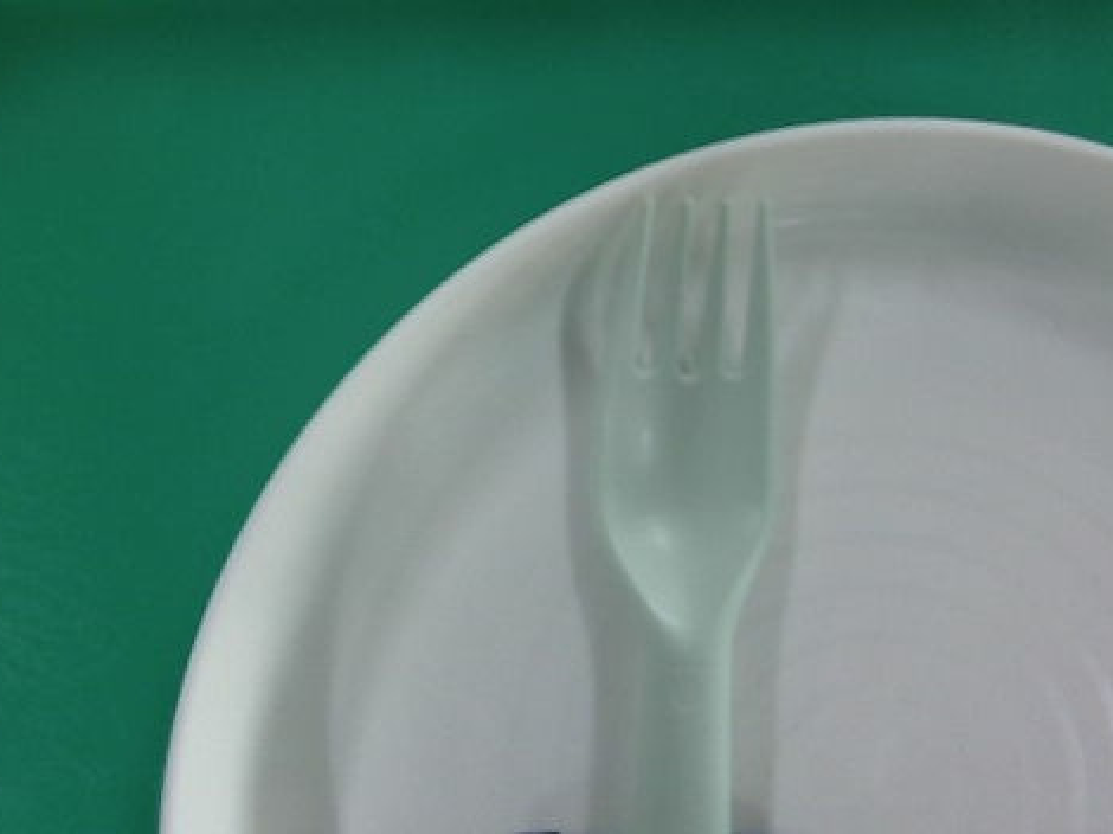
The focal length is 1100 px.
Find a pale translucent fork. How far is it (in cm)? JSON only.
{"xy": [680, 494], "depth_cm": 15.1}
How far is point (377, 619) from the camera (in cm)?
15.1
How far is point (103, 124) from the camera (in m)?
0.158
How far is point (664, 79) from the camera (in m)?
0.160
